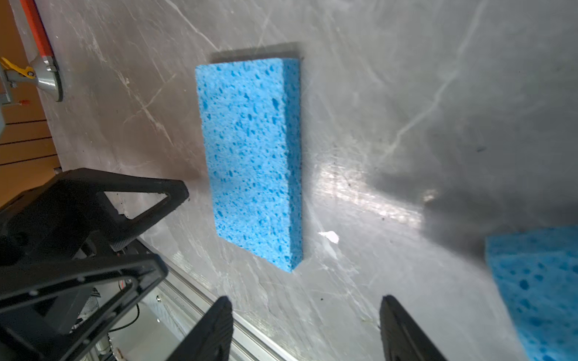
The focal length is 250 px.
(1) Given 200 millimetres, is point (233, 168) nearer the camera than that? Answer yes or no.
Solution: yes
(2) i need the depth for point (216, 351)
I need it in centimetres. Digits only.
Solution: 8.4
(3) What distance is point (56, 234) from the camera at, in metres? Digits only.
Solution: 0.179
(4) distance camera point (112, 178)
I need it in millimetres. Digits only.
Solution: 198
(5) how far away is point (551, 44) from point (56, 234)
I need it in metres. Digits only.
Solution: 0.272
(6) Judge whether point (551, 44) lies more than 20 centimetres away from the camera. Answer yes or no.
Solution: no
